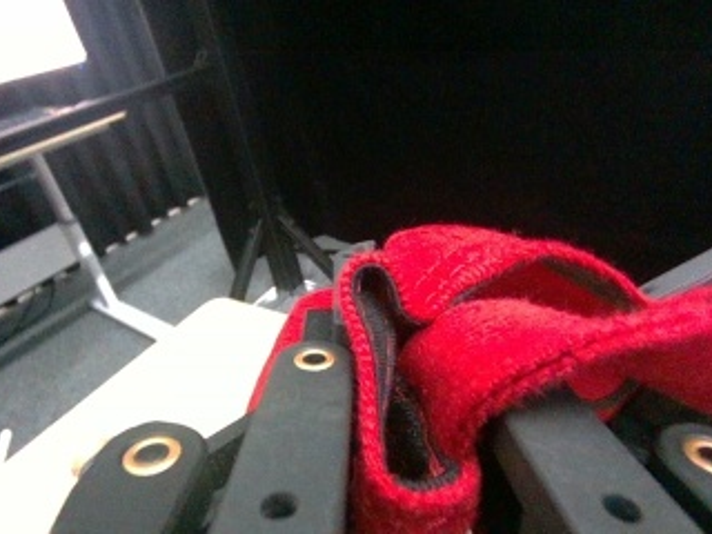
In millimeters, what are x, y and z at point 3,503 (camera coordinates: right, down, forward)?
(-324, 218, 428)

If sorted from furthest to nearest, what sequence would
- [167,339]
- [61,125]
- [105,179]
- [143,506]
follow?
[105,179]
[61,125]
[167,339]
[143,506]

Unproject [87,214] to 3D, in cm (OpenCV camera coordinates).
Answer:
(-120.7, -23.6, 212.1)

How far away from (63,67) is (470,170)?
1276 millimetres

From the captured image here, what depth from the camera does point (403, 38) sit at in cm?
118.2

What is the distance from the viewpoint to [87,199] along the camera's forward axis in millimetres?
2108

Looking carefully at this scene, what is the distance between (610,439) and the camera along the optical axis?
0.199 ft

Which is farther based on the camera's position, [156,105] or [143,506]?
[156,105]

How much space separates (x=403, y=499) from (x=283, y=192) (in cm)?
157.6

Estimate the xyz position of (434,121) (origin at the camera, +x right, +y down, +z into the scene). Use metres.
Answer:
(0.203, -0.378, 1.259)

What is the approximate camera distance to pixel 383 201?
4.977 ft

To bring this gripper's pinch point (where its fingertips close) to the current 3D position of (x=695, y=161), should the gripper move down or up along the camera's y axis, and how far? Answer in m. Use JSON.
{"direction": "up", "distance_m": 0.215}

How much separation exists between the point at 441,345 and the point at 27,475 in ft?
1.75

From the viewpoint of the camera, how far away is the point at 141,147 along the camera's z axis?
228.1 centimetres

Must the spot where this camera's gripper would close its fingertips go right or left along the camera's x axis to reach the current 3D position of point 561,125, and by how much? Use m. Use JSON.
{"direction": "right", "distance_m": 0.447}

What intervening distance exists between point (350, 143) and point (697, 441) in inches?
57.20

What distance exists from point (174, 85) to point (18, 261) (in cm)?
82.0

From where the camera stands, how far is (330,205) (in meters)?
1.66

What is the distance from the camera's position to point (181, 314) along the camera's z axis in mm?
1722

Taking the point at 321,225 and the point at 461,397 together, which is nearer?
the point at 461,397

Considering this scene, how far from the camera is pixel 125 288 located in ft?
6.39

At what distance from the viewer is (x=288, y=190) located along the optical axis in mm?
1604

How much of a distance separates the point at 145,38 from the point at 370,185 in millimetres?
1464

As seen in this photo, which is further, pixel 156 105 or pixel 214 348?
pixel 156 105

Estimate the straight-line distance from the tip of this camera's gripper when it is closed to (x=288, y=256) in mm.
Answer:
1569

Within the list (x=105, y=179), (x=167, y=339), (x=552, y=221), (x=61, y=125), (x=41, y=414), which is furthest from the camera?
(x=105, y=179)

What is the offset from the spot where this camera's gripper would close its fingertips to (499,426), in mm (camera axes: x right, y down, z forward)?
(14, 14, -48)
